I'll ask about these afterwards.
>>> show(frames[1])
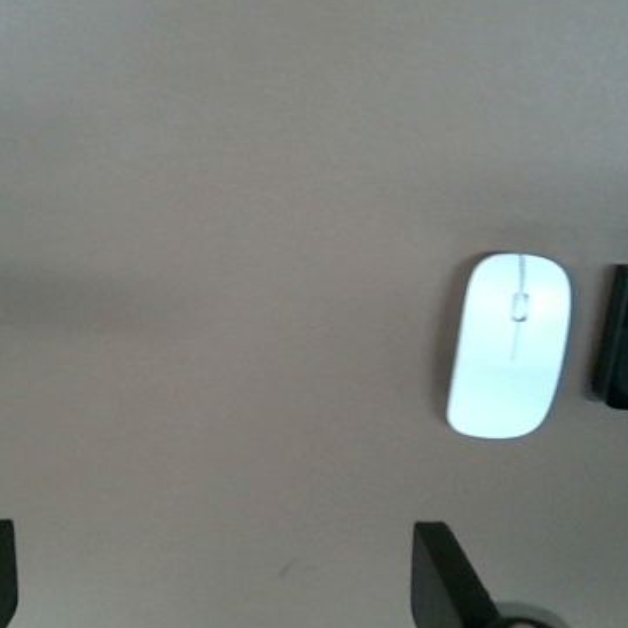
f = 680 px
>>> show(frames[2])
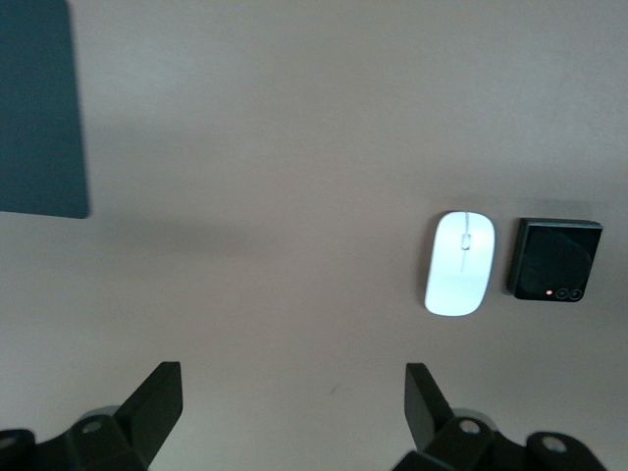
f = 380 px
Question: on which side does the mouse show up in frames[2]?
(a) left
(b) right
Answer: (b)

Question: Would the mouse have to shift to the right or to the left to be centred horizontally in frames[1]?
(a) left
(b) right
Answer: (a)

